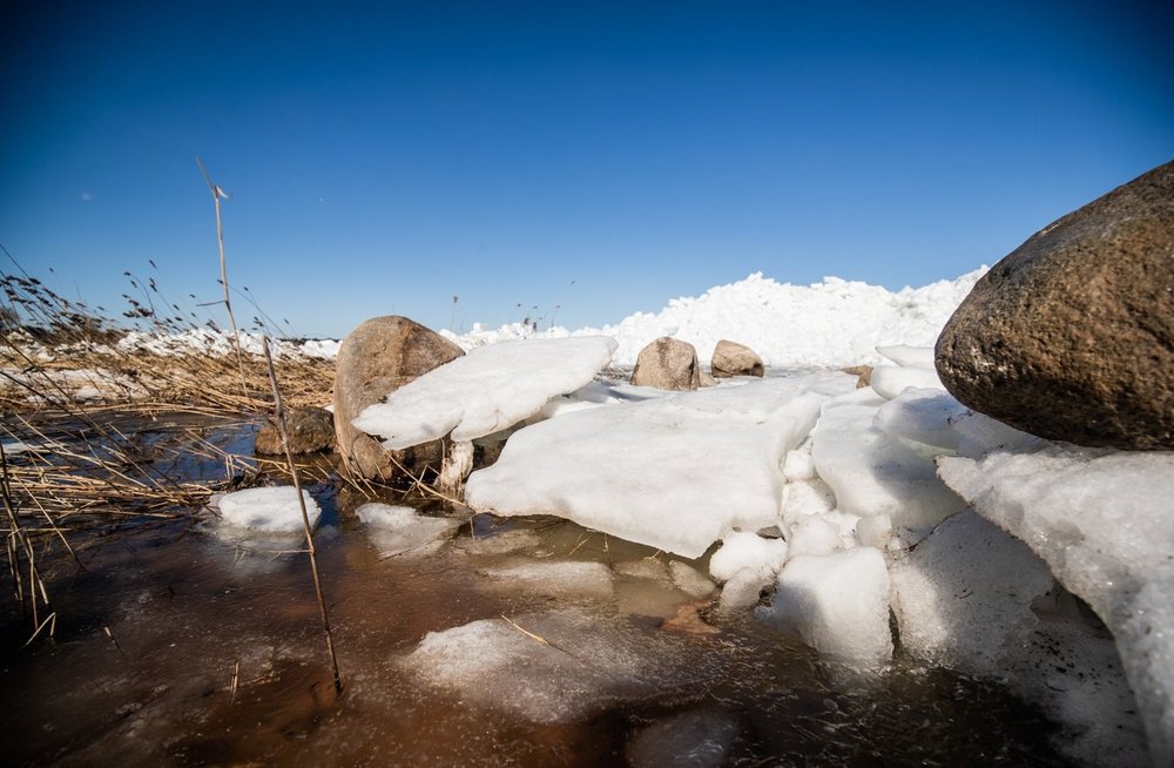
Is the point at (x=1141, y=404) or is the small rock @ (x=299, y=432) the farther one from the camera?
the small rock @ (x=299, y=432)

Compute the depth of the point at (x=505, y=409) in camera coordinates.
approx. 1.92 m

The small rock @ (x=299, y=432) and the point at (x=505, y=409): distance?
approx. 1.28 m

If you measured from the camera, how much farther would the point at (x=409, y=343) be than the point at (x=715, y=564)?
approx. 0.87 m

